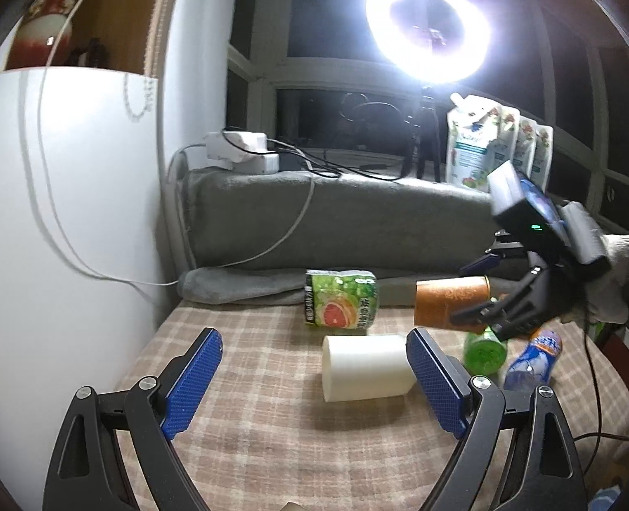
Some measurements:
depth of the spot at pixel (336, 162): 1.114 metres.
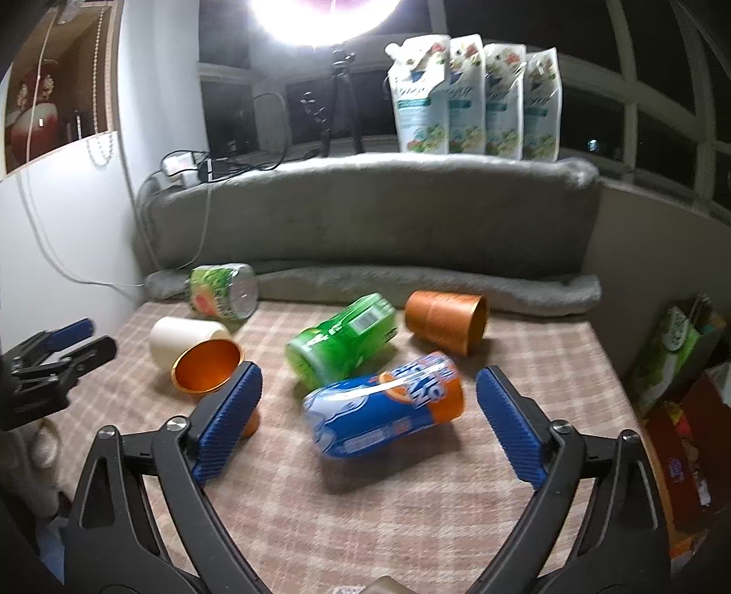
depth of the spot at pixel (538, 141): 0.373 metres.
